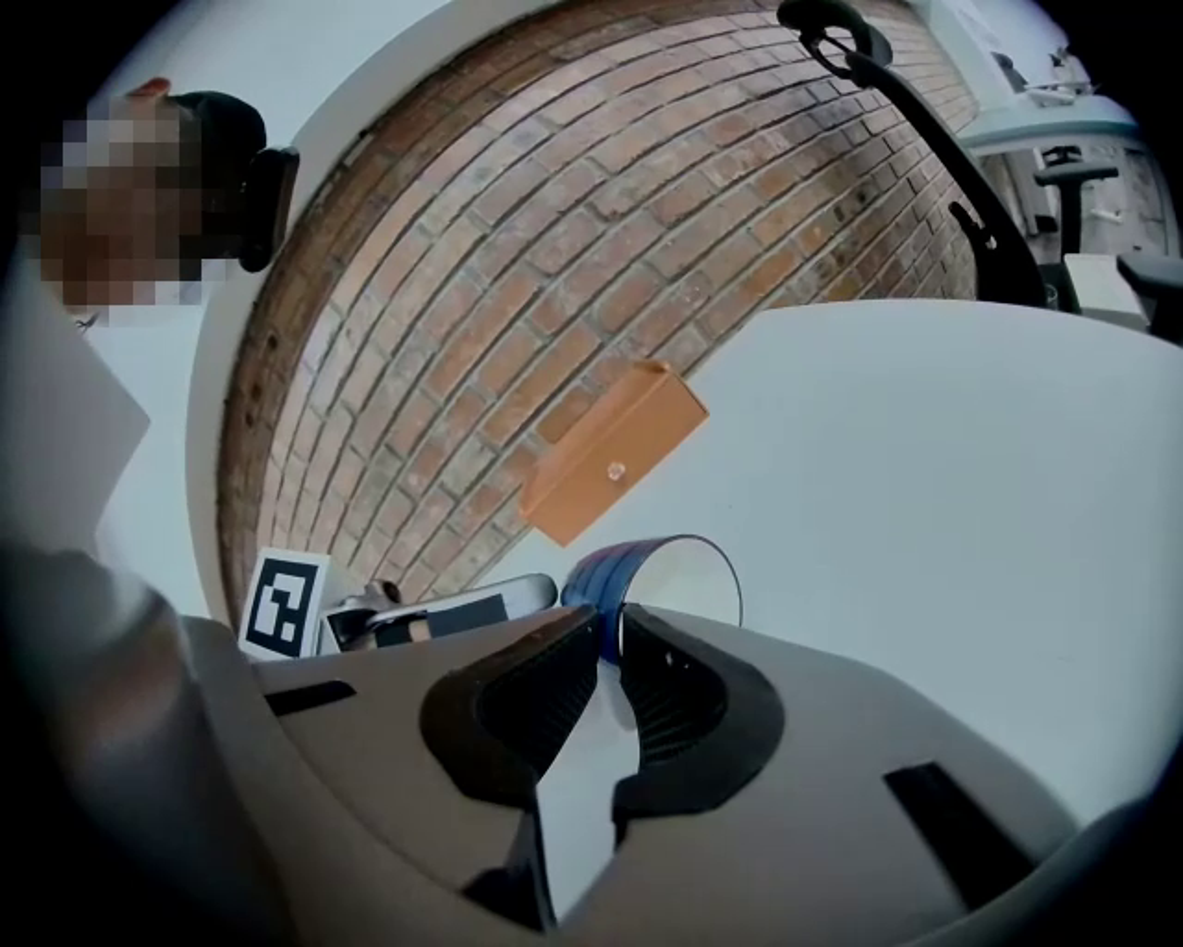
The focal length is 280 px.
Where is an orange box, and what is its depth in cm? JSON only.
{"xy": [647, 413], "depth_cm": 28.9}
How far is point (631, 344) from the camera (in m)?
0.391
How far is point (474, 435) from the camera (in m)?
0.420
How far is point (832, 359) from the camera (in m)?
0.198
